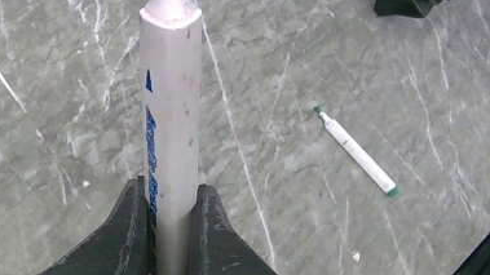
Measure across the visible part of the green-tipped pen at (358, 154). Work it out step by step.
Physical size ≈ 11.1 cm
Edge pixels: (314, 108), (395, 193)
Apparent size = √((395 - 314)² + (193 - 108)²) = 117 px
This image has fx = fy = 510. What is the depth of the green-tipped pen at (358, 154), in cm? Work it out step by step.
Depth = focal length · physical size / apparent size = 510 · 11.1 / 117 = 48.4 cm
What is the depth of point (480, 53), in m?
0.61
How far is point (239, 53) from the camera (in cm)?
49.7
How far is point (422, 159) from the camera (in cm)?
51.5
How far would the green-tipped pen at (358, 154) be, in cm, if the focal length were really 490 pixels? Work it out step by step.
Depth = focal length · physical size / apparent size = 490 · 11.1 / 117 = 46.5 cm
